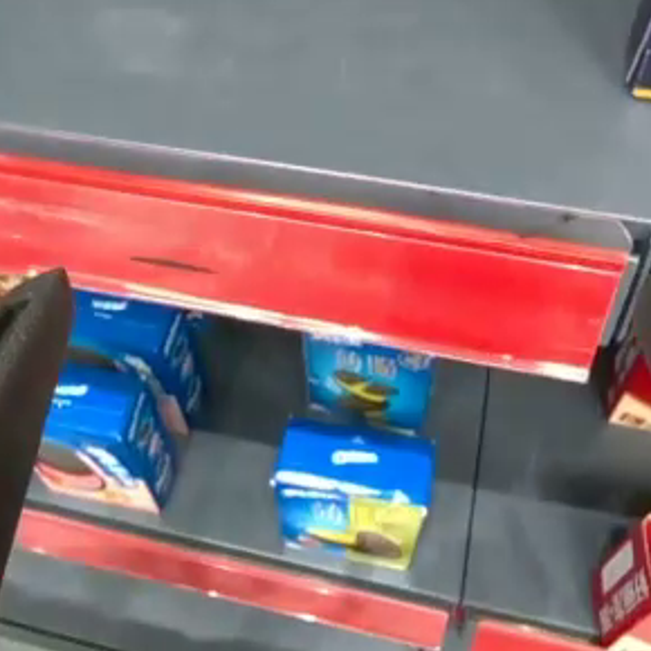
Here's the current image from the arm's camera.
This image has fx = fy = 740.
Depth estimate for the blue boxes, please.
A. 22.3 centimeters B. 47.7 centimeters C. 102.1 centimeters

B. 47.7 centimeters

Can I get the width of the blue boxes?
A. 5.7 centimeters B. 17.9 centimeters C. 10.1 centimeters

C. 10.1 centimeters

